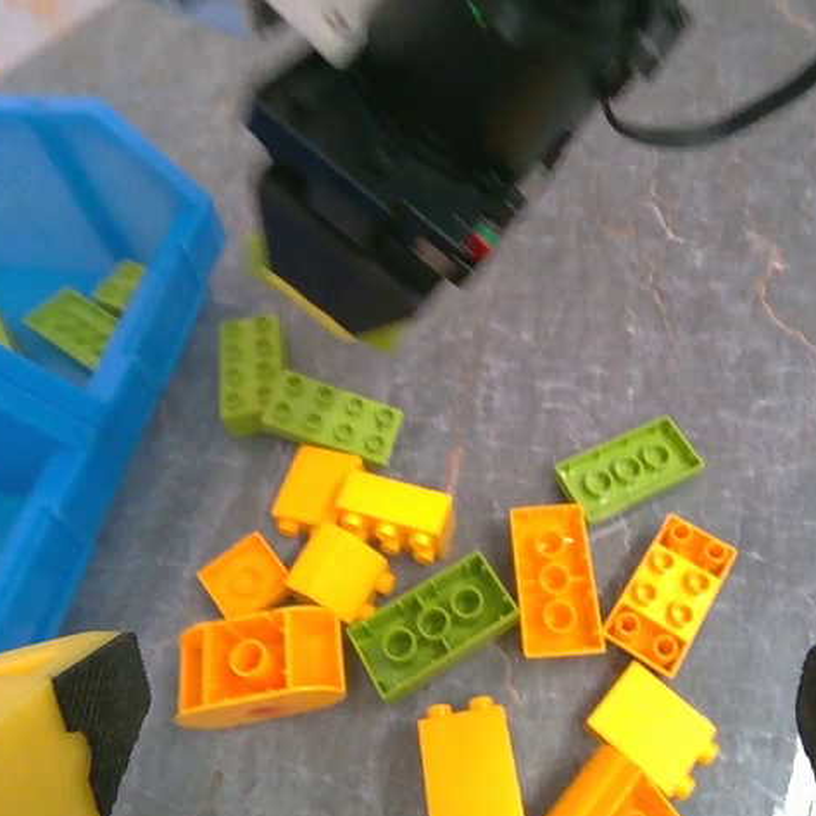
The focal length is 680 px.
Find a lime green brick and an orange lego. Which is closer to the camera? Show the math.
Lime green brick: pixel (68, 320), depth ≈ 38.1 cm
Orange lego: pixel (554, 577), depth ≈ 28.8 cm
Depths: 28.8 < 38.1
Answer: orange lego
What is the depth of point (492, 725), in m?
0.244
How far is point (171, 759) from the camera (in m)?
0.270
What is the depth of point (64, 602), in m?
0.282
